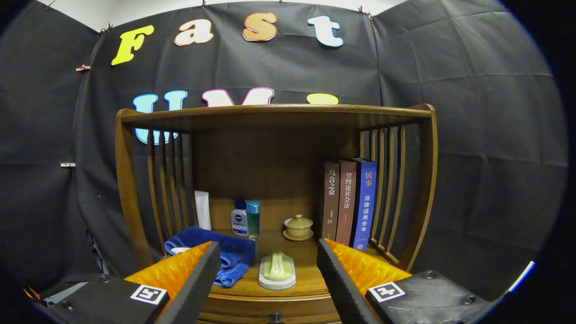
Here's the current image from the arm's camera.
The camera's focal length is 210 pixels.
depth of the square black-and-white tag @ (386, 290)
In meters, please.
0.064 m
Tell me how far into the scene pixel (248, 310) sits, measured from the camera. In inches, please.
12.0 in
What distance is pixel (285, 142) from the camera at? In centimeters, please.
64.5 cm
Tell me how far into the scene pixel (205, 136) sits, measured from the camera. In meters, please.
0.631 m
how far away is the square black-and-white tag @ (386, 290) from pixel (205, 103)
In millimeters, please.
1033 mm
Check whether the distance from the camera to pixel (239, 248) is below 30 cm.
No
